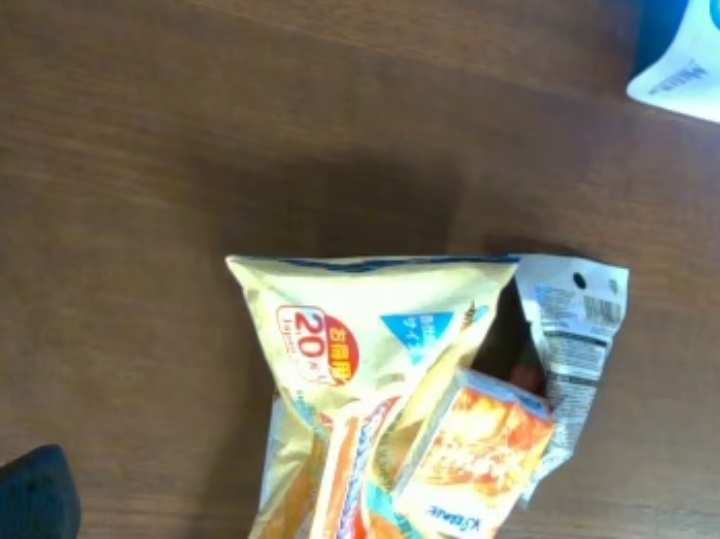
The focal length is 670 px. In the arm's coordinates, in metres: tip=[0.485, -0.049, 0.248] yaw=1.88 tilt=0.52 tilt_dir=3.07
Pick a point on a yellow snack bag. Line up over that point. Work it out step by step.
Yellow snack bag: pixel (370, 325)
Spot straight below the gripper: (315, 335)
Gap right in the picture ≈ 0.024 m
Gap up in the picture ≈ 0.004 m
Picture right, in the arm's axes = (cos(yaw), sin(yaw)) = (cos(1.88), sin(1.88)) = (-0.304, 0.953)
Picture up, in the arm's axes = (-sin(yaw), cos(yaw)) = (-0.953, -0.304)
Move = gap right * picture right + gap up * picture up = 0.024 * (-0.304, 0.953) + 0.004 * (-0.953, -0.304) = (-0.011, 0.022) m
New position = tip + move = (0.485, -0.049) + (-0.011, 0.022) = (0.474, -0.027) m
Distance to move = sqrt((-0.011)^2 + 0.022^2) = 0.025 m
Lined up before moving (within 0.02 m)? 0.025 >= 0.02, so no
